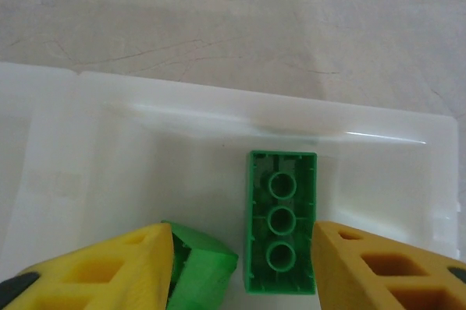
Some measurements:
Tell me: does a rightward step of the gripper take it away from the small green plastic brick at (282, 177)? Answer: No.
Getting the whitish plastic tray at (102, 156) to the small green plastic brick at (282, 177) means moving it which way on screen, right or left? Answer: Right.
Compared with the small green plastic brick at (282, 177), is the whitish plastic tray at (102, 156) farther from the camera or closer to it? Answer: Closer.
